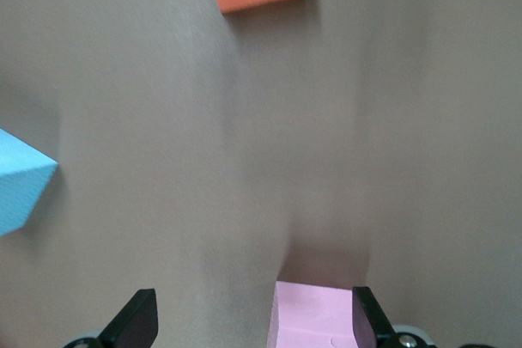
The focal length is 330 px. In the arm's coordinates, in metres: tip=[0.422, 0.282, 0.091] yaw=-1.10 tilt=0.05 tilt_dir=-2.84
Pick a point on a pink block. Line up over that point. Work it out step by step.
Pink block: pixel (312, 343)
Where the gripper would land: (262, 230)
Gap right in the picture ≈ 0.031 m
Gap up in the picture ≈ -0.047 m
Picture right, in the arm's axes = (cos(yaw), sin(yaw)) = (cos(-1.10), sin(-1.10)) = (0.454, -0.891)
Picture up, in the arm's axes = (-sin(yaw), cos(yaw)) = (0.891, 0.454)
Move = gap right × picture right + gap up × picture up = 0.031 × (0.454, -0.891) + (-0.047) × (0.891, 0.454) = (-0.028, -0.049) m
Target = tip + move = (0.422, 0.282) + (-0.028, -0.049) = (0.394, 0.233) m
Length of the move = √((-0.028)² + (-0.049)²) = 0.056 m
Lined up already (within 0.02 m)? 0.056 ≥ 0.02, so no
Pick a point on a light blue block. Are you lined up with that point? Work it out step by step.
Light blue block: pixel (27, 170)
Where the gripper would land: (262, 230)
Gap right in the picture ≈ -0.152 m
Gap up in the picture ≈ 0.054 m
Picture right, in the arm's axes = (cos(yaw), sin(yaw)) = (cos(-1.10), sin(-1.10)) = (0.454, -0.891)
Picture up, in the arm's axes = (-sin(yaw), cos(yaw)) = (0.891, 0.454)
Move = gap right × picture right + gap up × picture up = -0.152 × (0.454, -0.891) + 0.054 × (0.891, 0.454) = (-0.021, 0.160) m
Target = tip + move = (0.422, 0.282) + (-0.021, 0.160) = (0.401, 0.442) m
Length of the move = √((-0.021)² + 0.160²) = 0.161 m
Lined up (within 0.02 m)? 0.161 ≥ 0.02, so no
